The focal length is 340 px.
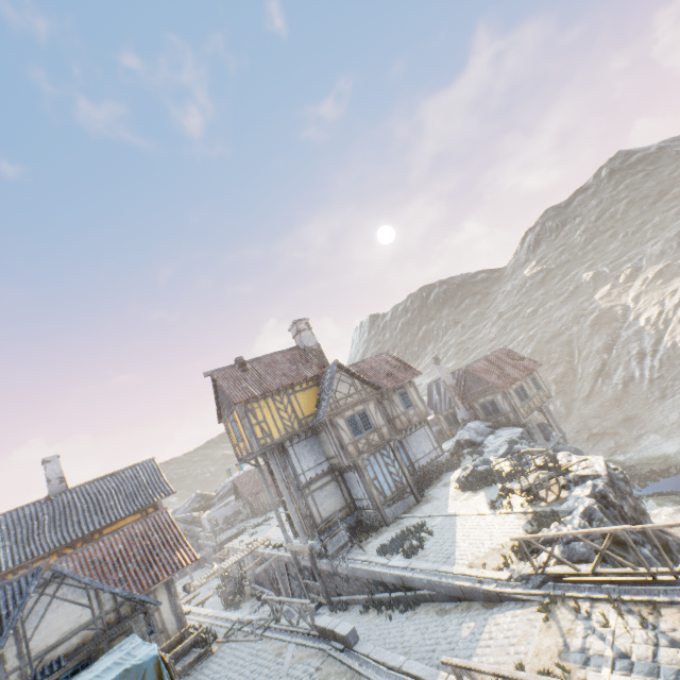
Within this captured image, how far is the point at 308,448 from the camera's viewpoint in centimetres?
2183

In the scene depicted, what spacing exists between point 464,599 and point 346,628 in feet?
12.8

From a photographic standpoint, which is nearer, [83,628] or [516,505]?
[83,628]

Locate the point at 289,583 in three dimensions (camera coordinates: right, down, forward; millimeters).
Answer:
(-3451, 16675, 23250)

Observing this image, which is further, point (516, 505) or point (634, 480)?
point (634, 480)

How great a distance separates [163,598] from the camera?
16.1m

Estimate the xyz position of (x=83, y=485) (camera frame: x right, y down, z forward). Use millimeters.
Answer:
(-16568, 9364, 21953)

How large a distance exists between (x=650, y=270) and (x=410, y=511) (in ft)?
222

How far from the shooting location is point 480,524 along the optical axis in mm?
14383

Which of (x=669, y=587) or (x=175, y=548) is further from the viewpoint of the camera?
(x=175, y=548)

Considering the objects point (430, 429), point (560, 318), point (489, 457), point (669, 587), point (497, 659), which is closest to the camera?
point (669, 587)

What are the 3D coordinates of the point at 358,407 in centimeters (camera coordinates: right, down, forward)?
(120, 437, 2200)

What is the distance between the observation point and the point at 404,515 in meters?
19.6

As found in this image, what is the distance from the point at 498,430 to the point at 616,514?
1655cm

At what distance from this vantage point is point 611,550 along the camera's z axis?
10469 millimetres

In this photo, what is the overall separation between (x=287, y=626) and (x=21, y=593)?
9.38 metres

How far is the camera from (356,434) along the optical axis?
21.2 meters

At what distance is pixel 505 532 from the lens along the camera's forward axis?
1282cm

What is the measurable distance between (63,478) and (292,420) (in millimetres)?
15112

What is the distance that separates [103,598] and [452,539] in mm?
13042

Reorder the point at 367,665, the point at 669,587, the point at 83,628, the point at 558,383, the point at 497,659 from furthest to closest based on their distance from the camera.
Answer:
the point at 558,383
the point at 83,628
the point at 367,665
the point at 497,659
the point at 669,587

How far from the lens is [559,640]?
7379 mm

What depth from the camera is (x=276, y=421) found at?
68.8 feet
